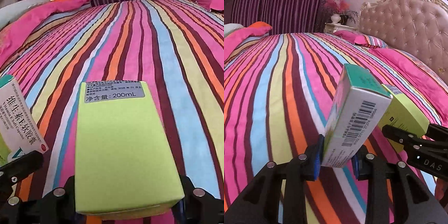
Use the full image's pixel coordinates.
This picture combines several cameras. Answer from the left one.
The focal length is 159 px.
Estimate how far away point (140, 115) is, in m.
0.091
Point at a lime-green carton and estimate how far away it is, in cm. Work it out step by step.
Location: (124, 147)
Edges: (75, 151), (170, 149)
Size in pixels = √((170 − 75)² + (151 − 149)²) = 95 px
Actual size ≈ 4.9 cm
Depth = focal length × actual size ÷ size in pixels = 159 × 4.9 ÷ 95 = 8.2 cm
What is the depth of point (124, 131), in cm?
8.4
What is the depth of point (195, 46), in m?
0.314
